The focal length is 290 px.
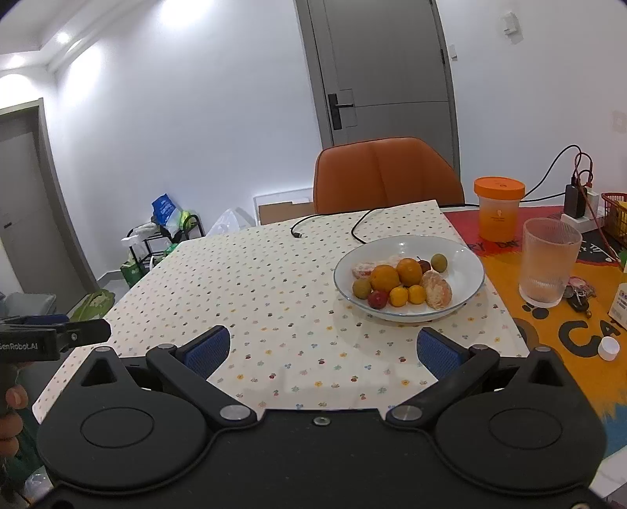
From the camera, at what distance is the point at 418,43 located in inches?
54.88

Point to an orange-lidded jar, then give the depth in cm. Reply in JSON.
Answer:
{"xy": [499, 211], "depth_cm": 45.2}

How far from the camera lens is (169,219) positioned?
6.230 feet

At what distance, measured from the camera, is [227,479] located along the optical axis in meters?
0.037

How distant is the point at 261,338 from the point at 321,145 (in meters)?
1.653

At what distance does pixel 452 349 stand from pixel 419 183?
83.5 centimetres

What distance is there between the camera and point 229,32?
4.706 ft

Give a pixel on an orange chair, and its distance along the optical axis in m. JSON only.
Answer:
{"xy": [386, 175], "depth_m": 0.862}

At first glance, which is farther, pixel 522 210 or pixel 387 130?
pixel 387 130

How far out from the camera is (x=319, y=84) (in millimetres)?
1589

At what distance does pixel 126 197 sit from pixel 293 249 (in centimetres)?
219.6

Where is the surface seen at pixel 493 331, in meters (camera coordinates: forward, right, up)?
(0.293, 0.201, -0.086)

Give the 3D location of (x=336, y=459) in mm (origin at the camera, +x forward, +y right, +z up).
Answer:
(44, 3, -36)

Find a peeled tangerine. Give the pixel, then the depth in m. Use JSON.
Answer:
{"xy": [438, 289], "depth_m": 0.354}

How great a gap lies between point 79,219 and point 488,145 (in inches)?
131.91

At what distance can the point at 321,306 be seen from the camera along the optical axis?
405 millimetres

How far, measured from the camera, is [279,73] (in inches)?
62.01

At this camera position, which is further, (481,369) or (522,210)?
(522,210)

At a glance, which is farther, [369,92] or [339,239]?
[369,92]

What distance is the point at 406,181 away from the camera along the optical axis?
0.856 metres

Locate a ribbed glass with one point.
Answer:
[549,262]

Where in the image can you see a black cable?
[354,227]

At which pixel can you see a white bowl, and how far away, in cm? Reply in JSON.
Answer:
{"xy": [463, 258], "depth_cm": 39.5}
